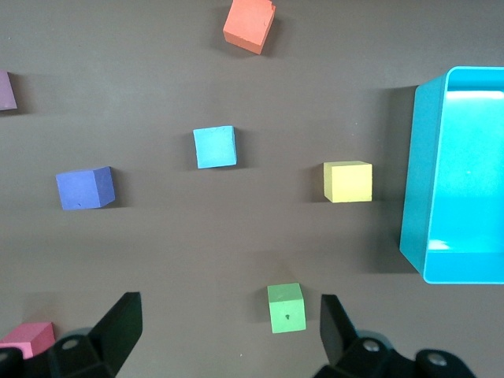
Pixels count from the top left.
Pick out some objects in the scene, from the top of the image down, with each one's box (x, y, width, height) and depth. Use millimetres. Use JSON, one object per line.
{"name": "orange cube", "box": [223, 0, 53, 54], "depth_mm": 444}
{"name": "blue plastic bin", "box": [400, 67, 104, 217], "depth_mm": 564}
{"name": "blue cube", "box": [193, 125, 44, 44], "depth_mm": 474}
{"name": "yellow cube", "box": [324, 161, 48, 41], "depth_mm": 487}
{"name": "blue cube", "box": [56, 166, 59, 44], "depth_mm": 482}
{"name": "green cube", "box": [268, 283, 38, 50], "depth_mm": 532}
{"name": "pink cube", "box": [0, 322, 55, 37], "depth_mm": 540}

